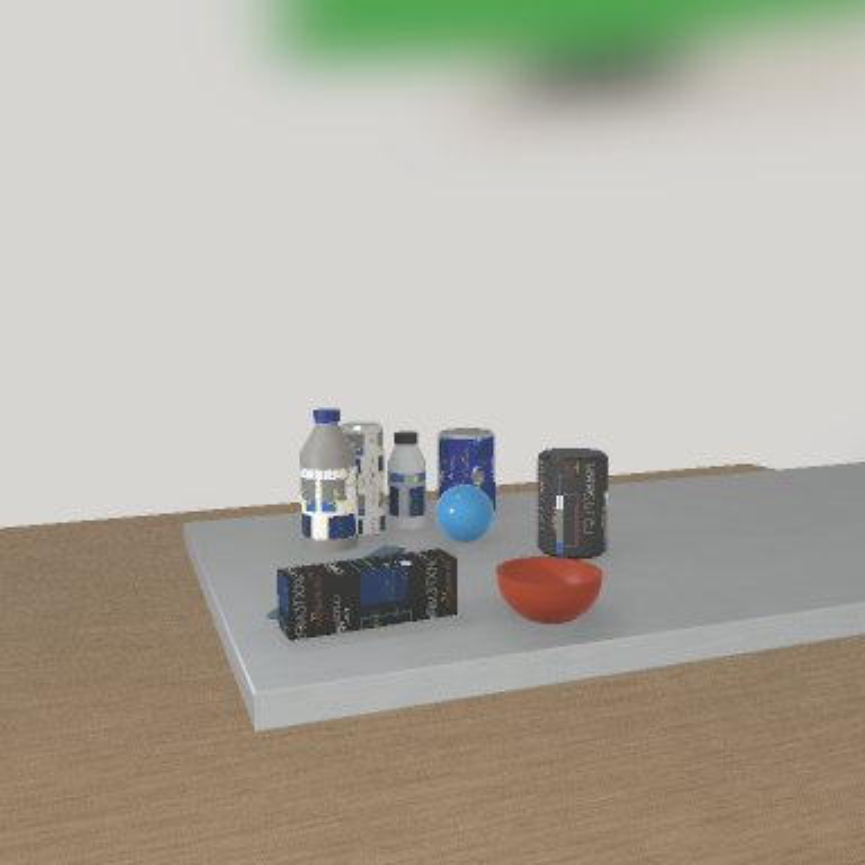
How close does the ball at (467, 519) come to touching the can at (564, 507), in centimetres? 5.3
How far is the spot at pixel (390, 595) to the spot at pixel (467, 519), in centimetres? 25.4
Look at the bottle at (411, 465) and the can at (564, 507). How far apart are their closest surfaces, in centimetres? 16.2
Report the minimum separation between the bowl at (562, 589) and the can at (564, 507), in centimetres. 13.0
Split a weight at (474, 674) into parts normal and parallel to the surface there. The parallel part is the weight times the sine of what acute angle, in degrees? 89
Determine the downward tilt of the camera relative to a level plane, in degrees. 8
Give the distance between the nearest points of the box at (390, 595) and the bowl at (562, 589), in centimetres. 3.4
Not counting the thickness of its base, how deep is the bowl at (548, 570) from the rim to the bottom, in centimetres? 3.3
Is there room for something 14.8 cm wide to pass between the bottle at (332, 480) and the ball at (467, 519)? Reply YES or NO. NO
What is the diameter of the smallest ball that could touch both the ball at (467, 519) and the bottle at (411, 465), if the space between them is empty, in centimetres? 5.1
